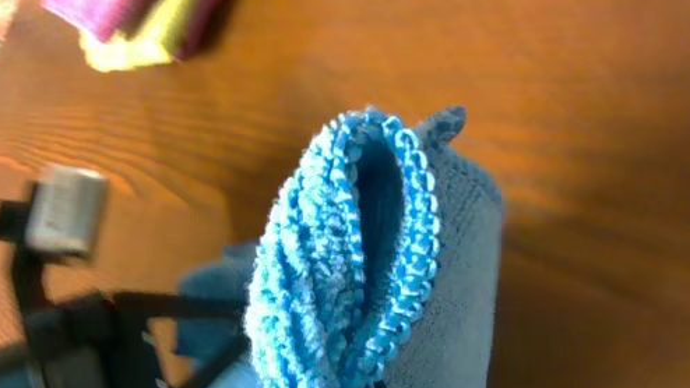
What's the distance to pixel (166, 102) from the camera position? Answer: 375 mm
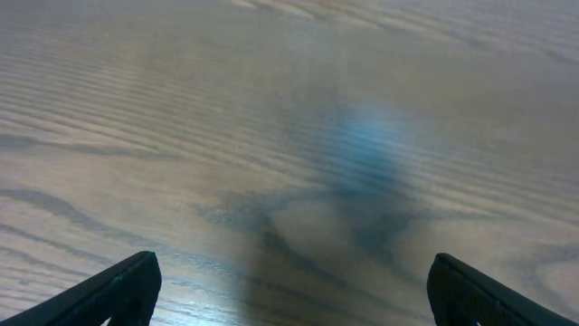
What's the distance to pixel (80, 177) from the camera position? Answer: 223 mm
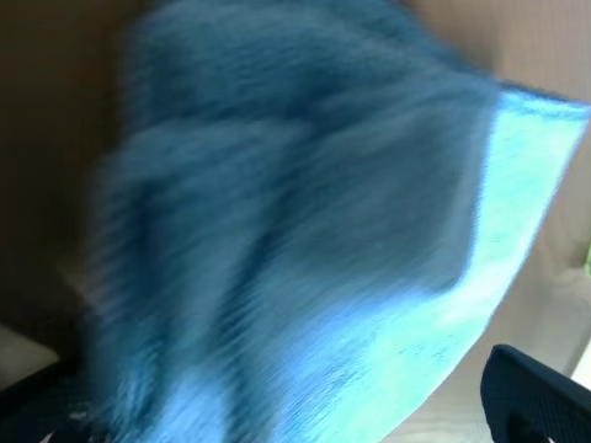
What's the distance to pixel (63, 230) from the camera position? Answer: 81 mm
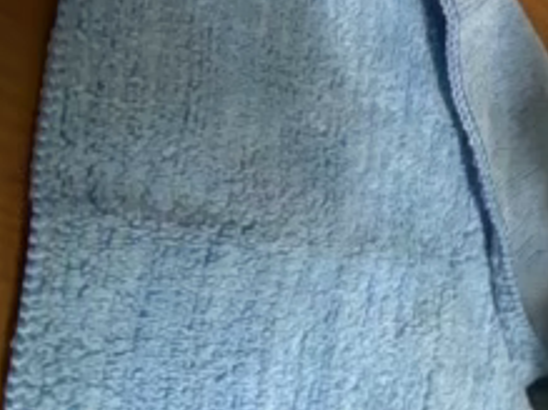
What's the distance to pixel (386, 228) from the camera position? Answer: 239 mm
